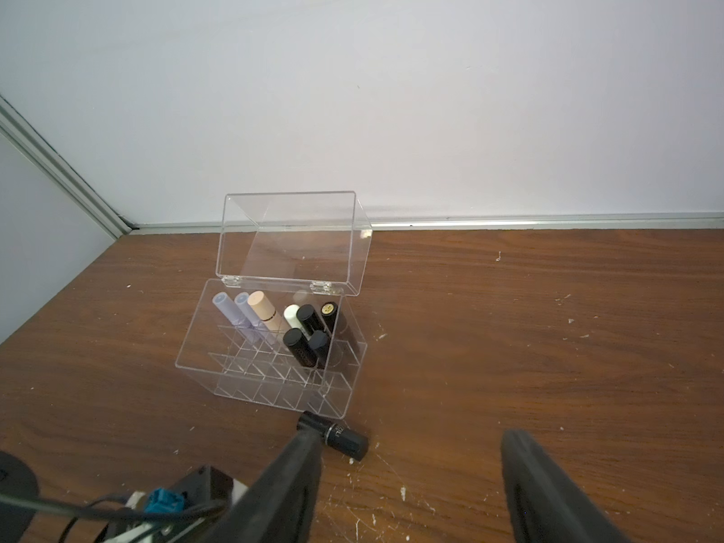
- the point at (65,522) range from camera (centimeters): 35.0
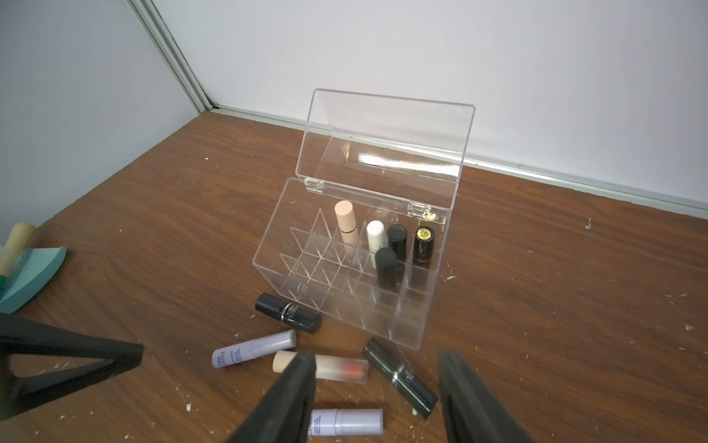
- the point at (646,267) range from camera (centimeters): 29.5
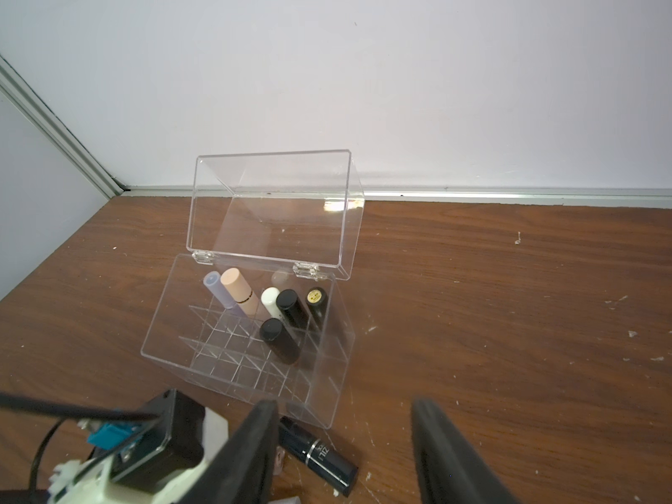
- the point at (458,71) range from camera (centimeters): 30.9
